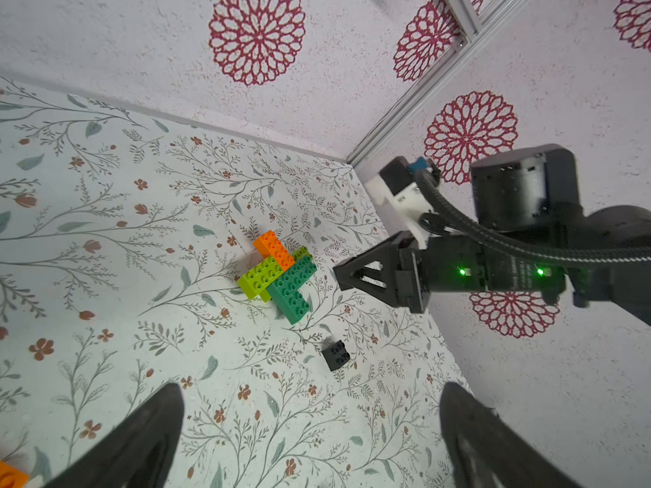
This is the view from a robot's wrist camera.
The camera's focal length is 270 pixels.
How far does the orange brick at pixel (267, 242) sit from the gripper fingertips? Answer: 33.7 cm
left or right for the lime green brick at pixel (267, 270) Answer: Left
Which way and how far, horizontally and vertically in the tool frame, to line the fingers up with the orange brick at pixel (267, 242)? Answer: 7.4 cm to the left, 10.4 cm down
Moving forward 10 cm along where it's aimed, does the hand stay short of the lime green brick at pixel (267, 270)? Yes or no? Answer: Yes
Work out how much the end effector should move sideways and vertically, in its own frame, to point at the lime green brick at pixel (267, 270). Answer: 6.9 cm to the left, 12.5 cm down
